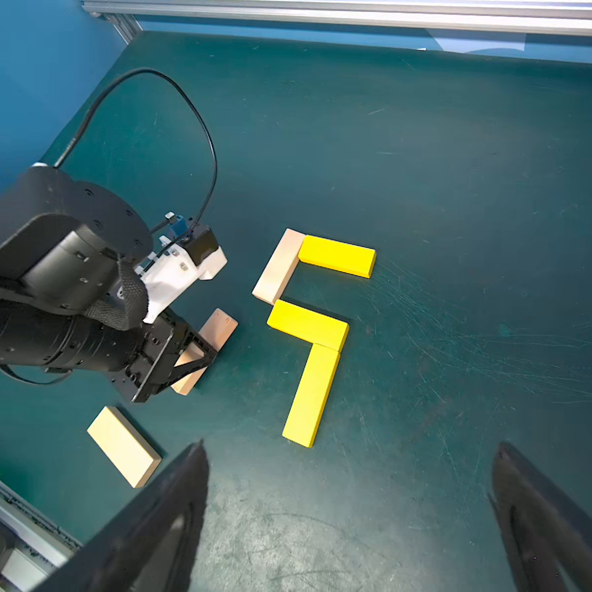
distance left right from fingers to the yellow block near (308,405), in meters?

0.036 meters to the left

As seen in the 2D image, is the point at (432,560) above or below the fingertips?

below

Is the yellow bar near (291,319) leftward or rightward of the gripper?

left

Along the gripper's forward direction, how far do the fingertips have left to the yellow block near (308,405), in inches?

approx. 7.6 inches

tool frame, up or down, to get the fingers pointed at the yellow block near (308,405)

down

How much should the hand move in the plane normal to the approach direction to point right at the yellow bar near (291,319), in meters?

0.060 meters to the left / 0.115 meters down

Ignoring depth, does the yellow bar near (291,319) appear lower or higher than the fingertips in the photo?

higher

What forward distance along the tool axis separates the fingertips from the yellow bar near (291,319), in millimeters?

approx. 261 millimeters

